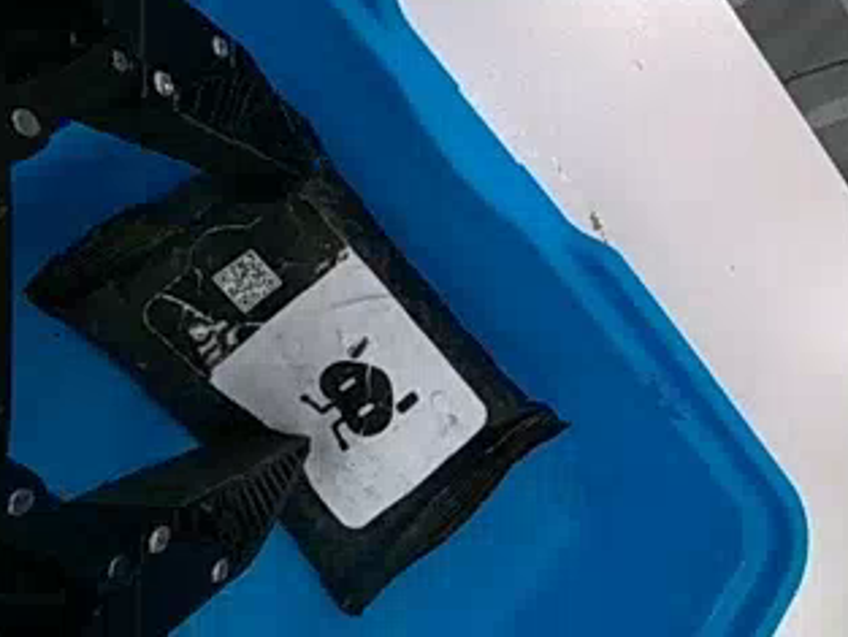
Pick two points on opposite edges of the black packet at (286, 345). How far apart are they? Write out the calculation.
Physical span ≈ 13.0 cm
Edges: (154, 204), (456, 526)
Apparent span = √((456 - 154)² + (526 - 204)²) = 441 px
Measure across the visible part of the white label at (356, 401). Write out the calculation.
Physical span ≈ 6.6 cm
Edges: (280, 314), (424, 479)
Apparent span = √((424 - 280)² + (479 - 314)²) = 219 px
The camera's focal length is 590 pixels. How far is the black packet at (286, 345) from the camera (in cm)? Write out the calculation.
Distance from the camera = focal length · physical span / apparent span = 590 · 13.0 / 441 = 17.4 cm
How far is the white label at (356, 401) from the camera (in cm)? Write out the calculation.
Distance from the camera = focal length · physical span / apparent span = 590 · 6.6 / 219 = 17.8 cm
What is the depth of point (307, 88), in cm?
17.0
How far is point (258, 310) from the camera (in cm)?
16.5
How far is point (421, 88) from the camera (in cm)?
14.8
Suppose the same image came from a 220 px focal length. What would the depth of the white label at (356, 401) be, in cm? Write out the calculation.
Distance from the camera = focal length · physical span / apparent span = 220 · 6.6 / 219 = 6.6 cm
